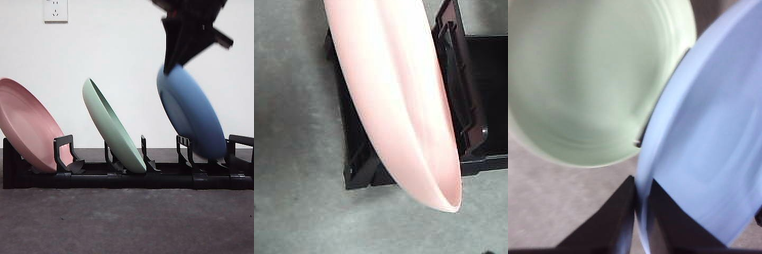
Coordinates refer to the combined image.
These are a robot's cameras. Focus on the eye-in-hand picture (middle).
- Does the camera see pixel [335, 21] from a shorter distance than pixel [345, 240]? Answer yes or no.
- yes
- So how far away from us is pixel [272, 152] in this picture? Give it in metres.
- approx. 0.336 m
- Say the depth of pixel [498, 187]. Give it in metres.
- approx. 0.370 m
